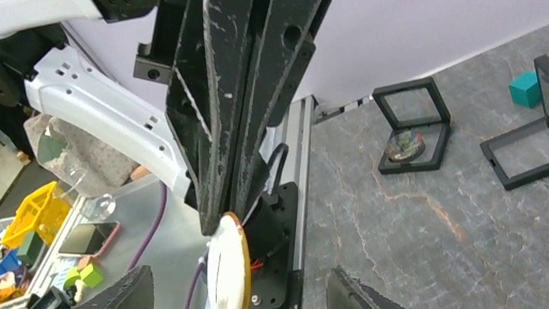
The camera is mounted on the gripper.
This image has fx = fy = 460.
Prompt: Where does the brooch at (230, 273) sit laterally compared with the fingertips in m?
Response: Compared with the fingertips, the brooch at (230, 273) sits off to the side by 0.004 m to the left.

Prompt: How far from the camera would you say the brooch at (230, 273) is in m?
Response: In camera coordinates, the brooch at (230, 273) has a depth of 0.164 m.

